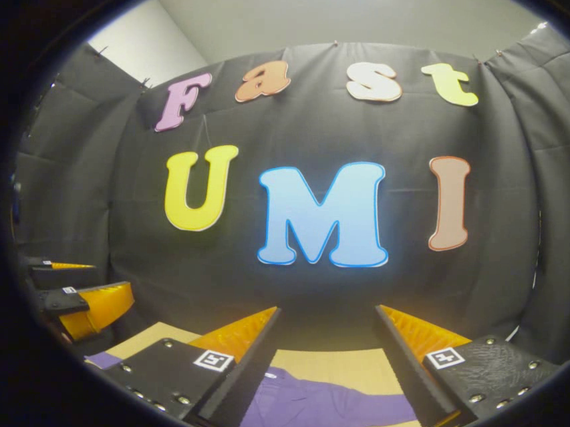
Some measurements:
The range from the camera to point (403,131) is 55.1cm.
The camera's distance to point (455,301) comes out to 47.8cm.
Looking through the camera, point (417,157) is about 53.6cm away.
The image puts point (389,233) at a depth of 54.4cm.
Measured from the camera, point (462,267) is 47.9cm away.
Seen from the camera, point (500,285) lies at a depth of 42.9cm.
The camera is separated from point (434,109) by 53.1cm.
